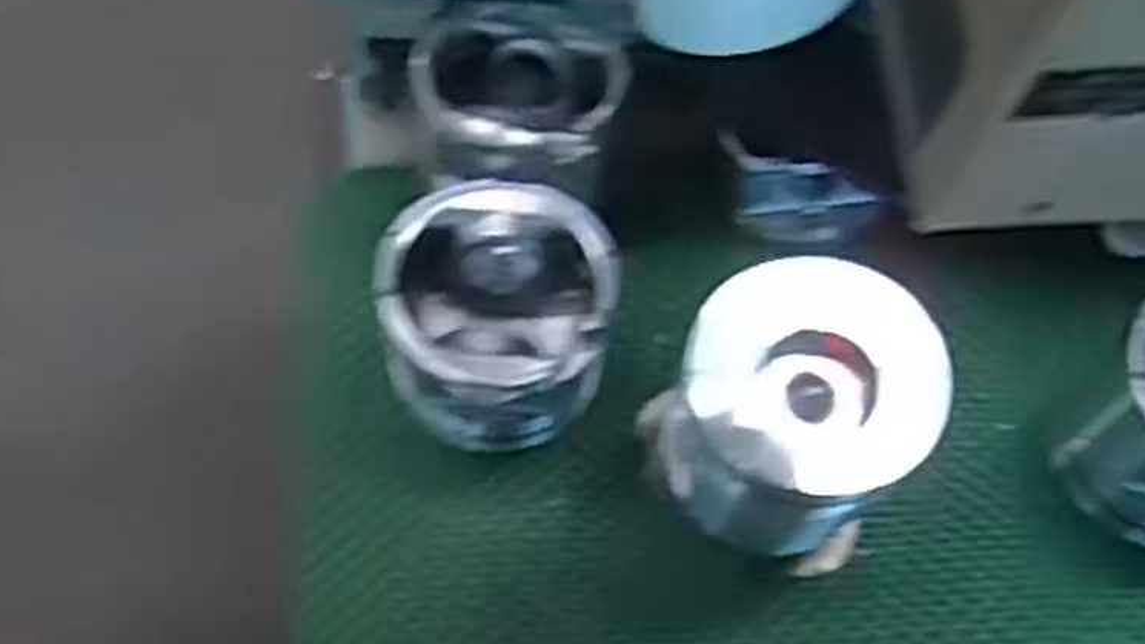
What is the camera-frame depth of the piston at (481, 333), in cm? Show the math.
Opposite edges: (495, 180), (495, 454)
True size parallel to the image plane: about 14.2 cm
Size in the image = 454 - 180 = 274 px
Focal length: about 1180 px
Depth = focal length * true size / size in the image = 1180 * 14.2 / 274 = 61.2 cm
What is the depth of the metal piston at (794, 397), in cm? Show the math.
Opposite edges: (878, 271), (722, 545)
True size parallel to the image plane: about 15.1 cm
Size in the image = sqrt((878 - 722)^2 + (545 - 271)^2) = 315 px
Depth = focal length * true size / size in the image = 1180 * 15.1 / 315 = 56.6 cm
